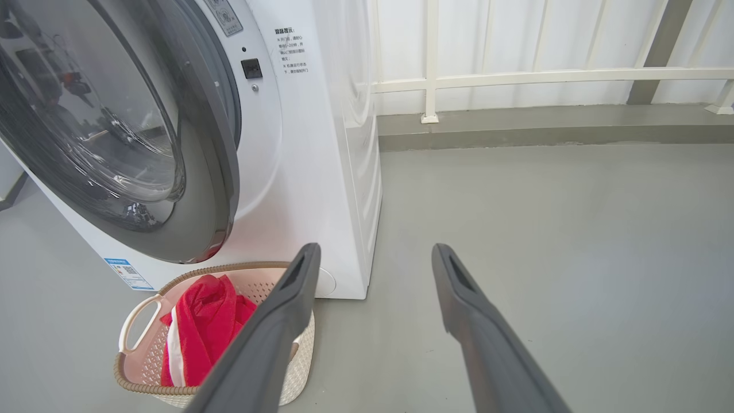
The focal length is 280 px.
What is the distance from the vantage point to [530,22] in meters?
1.148

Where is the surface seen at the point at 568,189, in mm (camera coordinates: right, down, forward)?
(645, -53, 905)

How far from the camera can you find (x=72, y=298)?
0.734 meters

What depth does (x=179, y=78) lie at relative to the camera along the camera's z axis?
24.5 centimetres

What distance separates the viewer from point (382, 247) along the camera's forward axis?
772 mm

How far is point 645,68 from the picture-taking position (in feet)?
3.541

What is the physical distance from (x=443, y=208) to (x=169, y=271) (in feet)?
2.482

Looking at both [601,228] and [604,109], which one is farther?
[604,109]

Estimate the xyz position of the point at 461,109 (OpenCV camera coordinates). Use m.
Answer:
(0.454, -0.464, 1.408)

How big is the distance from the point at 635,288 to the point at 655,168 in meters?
0.630

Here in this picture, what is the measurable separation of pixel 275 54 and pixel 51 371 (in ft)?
2.723

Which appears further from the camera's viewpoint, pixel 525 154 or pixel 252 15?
pixel 525 154

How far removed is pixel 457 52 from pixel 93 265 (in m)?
1.544

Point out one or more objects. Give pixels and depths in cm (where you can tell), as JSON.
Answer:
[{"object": "basket", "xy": [136, 321]}, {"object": "white railing", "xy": [516, 77], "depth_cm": 122.1}]

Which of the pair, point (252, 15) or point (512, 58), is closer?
point (252, 15)

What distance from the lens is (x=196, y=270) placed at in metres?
0.556

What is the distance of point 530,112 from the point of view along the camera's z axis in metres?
1.289

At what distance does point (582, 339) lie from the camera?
506mm
